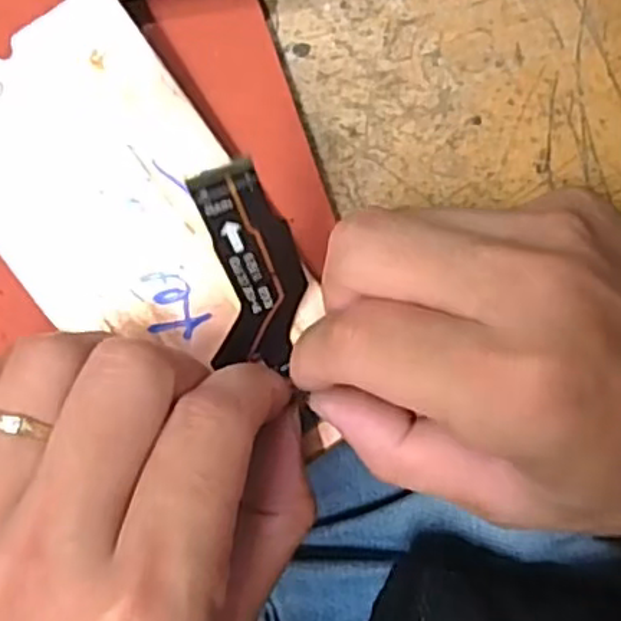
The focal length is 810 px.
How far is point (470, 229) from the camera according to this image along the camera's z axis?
0.655 ft

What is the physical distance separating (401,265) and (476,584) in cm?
22.7

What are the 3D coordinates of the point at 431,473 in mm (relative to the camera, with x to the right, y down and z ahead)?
(34, 44, 222)

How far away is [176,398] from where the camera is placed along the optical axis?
20.7cm

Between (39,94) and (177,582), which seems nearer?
(177,582)

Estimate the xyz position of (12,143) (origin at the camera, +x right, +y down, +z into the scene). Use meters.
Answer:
(-0.086, -0.049, 0.242)

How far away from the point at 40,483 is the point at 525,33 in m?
0.191

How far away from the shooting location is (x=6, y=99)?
0.239 metres

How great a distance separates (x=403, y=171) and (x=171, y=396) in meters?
0.103

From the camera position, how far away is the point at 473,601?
1.202ft

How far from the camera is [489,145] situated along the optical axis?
9.93 inches

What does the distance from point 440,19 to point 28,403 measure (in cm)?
16.5

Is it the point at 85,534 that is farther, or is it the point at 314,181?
the point at 314,181

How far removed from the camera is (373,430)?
0.748 ft

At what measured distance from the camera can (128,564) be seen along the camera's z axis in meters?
0.181

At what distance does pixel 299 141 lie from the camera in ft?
0.813

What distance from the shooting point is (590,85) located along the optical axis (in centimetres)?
25.0

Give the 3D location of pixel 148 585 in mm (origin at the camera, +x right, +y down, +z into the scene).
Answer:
(-33, 57, 179)

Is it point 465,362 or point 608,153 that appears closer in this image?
point 465,362

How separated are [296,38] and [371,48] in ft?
0.079

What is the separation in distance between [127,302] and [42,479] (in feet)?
0.233
